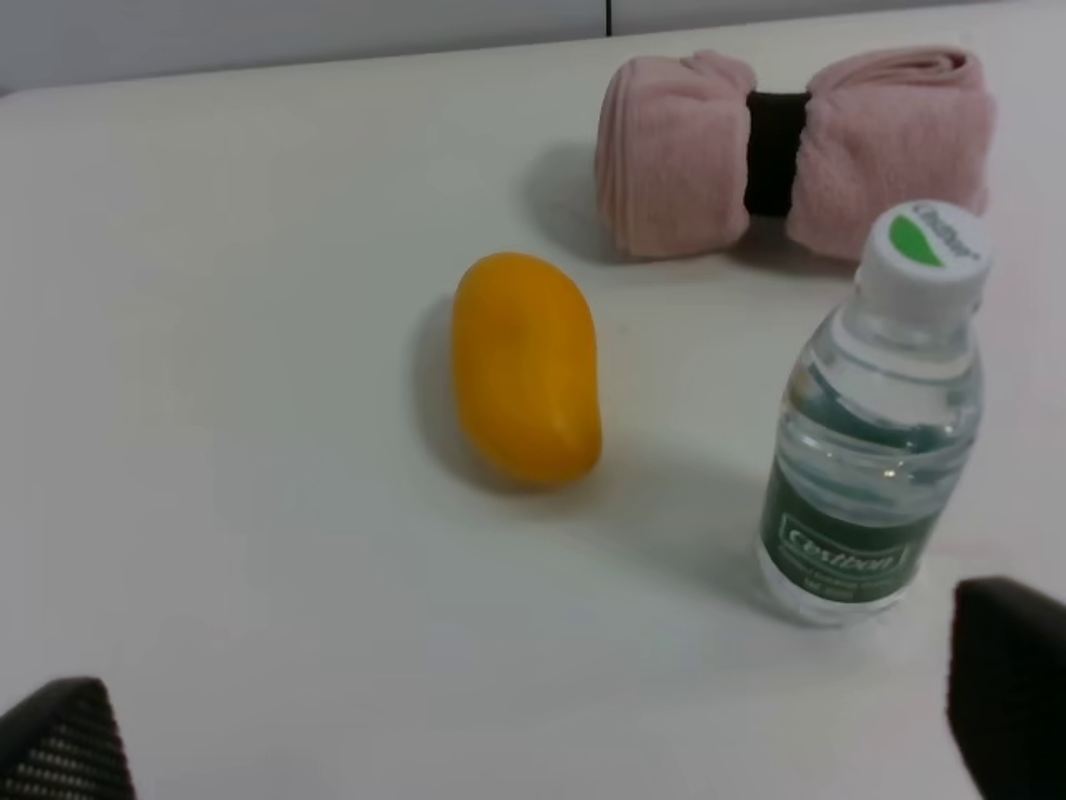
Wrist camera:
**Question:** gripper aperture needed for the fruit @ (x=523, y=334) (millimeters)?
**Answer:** 65 millimeters

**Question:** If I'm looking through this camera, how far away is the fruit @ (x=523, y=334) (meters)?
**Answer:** 0.452 meters

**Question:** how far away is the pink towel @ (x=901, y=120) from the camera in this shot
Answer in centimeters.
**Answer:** 46.6 centimeters

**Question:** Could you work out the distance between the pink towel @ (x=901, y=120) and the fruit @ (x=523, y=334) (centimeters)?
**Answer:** 19.9 centimeters

